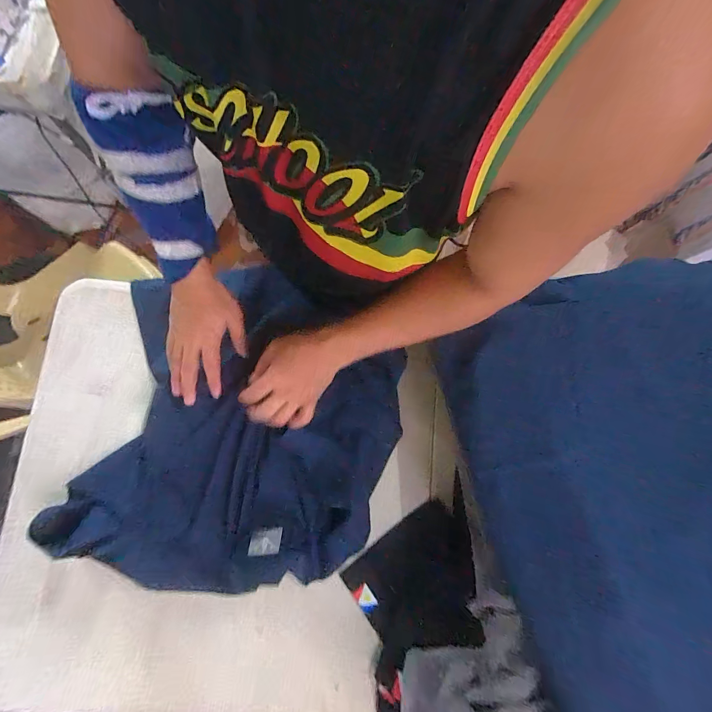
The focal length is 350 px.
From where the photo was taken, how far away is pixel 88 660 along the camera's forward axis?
1.564 feet

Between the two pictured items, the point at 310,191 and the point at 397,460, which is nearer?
the point at 310,191

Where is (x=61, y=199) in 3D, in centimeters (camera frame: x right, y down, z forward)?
(-111.9, -59.6, 134.1)

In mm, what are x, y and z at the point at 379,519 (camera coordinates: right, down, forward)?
(34, 237, 513)

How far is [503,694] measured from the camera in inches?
14.61

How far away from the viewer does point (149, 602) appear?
49.9cm

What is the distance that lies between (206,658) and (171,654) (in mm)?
48

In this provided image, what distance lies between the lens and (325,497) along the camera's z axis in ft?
1.693

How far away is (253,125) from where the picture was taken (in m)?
0.260

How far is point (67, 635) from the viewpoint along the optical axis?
18.89 inches

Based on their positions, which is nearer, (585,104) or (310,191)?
(585,104)

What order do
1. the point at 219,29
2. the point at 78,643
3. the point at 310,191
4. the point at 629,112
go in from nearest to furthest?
the point at 629,112
the point at 219,29
the point at 310,191
the point at 78,643

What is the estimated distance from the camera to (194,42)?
0.211 meters

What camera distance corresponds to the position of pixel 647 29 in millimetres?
168

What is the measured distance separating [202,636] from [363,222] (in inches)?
23.46

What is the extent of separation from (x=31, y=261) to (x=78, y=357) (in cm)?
137.9

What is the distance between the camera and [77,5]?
254 millimetres

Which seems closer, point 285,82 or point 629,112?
point 629,112

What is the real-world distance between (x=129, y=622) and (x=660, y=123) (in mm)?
742

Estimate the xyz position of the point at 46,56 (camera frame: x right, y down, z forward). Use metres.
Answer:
(-0.569, -0.551, 0.650)

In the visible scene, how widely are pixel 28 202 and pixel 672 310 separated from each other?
2020 millimetres

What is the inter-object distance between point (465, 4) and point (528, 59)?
0.117 ft

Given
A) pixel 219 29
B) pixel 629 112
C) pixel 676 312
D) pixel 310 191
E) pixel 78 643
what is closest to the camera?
pixel 629 112
